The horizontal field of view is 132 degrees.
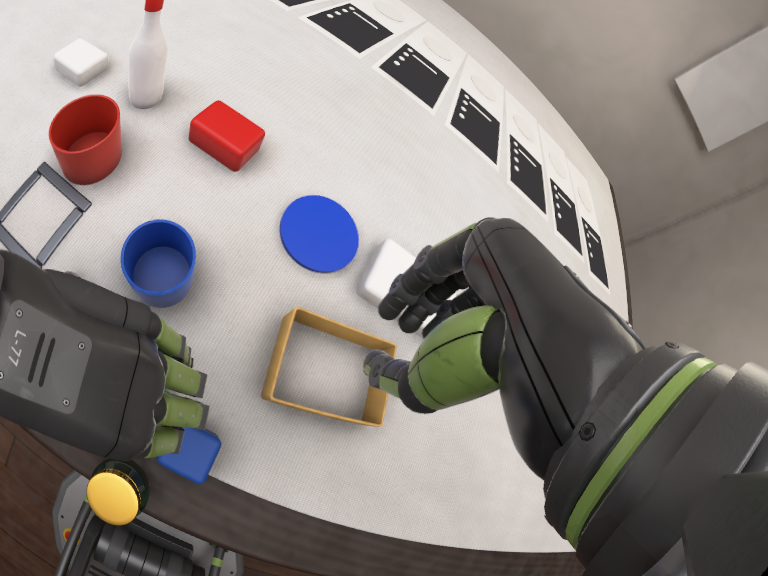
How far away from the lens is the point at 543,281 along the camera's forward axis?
91 mm

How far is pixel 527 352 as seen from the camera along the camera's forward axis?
0.08 m

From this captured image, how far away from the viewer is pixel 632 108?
1556 mm

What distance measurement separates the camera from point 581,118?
180.4 cm

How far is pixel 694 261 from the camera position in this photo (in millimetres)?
1732

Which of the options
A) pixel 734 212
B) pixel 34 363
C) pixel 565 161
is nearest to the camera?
pixel 34 363

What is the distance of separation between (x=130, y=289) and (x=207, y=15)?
541 mm

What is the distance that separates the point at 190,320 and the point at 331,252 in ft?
0.63

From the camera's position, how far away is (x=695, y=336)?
150.8 centimetres

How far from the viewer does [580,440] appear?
0.181ft

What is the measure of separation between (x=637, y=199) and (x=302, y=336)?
9.205 ft

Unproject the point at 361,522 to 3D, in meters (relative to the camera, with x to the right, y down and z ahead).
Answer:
(-0.028, 0.287, 0.339)

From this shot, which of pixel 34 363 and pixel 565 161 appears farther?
pixel 565 161

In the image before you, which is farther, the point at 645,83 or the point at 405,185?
the point at 645,83

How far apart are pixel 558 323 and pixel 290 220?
37.6cm

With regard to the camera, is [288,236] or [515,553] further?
[515,553]

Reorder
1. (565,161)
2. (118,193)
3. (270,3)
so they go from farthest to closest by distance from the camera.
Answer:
(565,161), (270,3), (118,193)

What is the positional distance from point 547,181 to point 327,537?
1.03m

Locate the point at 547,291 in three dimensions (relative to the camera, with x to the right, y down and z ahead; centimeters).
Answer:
(4.6, 0.1, 8.6)

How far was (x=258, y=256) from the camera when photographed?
1.227ft

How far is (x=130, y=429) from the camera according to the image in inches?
4.27

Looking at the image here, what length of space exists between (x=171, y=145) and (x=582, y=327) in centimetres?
46.3

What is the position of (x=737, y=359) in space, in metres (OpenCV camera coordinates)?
(2.122, 0.429, 1.160)
